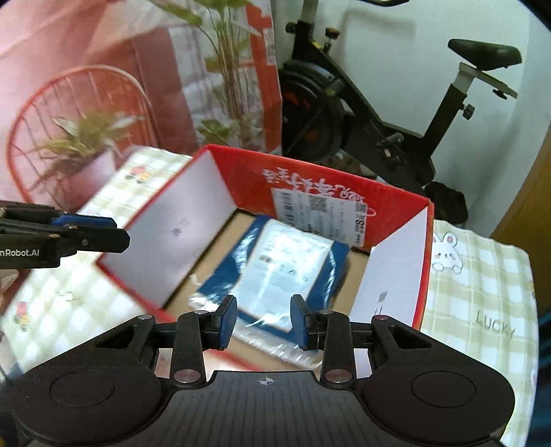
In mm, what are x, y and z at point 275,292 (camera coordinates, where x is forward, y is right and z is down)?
(292, 13, 60)

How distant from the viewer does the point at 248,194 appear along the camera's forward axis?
0.38 metres

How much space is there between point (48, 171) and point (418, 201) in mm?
732

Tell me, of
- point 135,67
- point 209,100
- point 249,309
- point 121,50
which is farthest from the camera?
point 209,100

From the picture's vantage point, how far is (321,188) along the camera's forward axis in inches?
12.02

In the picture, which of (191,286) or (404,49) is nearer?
(191,286)

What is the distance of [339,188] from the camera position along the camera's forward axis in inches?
11.49

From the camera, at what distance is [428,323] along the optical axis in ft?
0.91

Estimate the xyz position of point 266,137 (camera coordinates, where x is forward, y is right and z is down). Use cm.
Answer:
(98.0, 0.9, -41.7)

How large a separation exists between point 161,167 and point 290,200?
36.9cm

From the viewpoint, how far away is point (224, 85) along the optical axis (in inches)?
27.96

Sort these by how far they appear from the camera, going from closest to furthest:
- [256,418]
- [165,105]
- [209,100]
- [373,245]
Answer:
[256,418], [373,245], [165,105], [209,100]

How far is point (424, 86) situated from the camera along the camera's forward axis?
30.47 inches

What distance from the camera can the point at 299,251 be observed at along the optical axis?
0.31 metres

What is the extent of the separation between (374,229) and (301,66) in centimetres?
84.6

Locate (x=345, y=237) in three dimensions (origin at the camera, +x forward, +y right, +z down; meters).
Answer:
(0.343, 0.112, -0.004)

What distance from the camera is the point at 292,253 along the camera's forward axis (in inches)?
12.12

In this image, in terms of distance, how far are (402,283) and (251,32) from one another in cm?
86.0

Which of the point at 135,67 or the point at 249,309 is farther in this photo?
the point at 135,67

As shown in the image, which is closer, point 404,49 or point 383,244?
point 383,244

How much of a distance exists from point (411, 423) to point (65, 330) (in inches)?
18.53

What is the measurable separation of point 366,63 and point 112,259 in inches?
47.45

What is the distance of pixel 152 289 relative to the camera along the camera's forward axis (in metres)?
0.30
